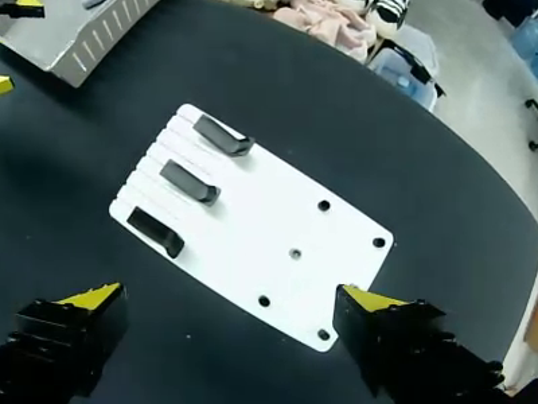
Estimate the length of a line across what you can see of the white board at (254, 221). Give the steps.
Physical size ≈ 15.9 cm
Opposite edges: (212, 289), (290, 166)
Apparent size = sqrt((290 - 212)^2 + (289 - 166)^2) = 146 px
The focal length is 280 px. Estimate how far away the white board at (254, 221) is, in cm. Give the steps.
Distance = focal length * physical size / apparent size = 280 * 15.9 / 146 = 30.5 cm
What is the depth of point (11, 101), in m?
0.351
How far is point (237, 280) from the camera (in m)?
0.288
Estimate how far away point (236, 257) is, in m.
0.293
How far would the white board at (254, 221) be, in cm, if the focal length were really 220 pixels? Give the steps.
Distance = focal length * physical size / apparent size = 220 * 15.9 / 146 = 24.0 cm
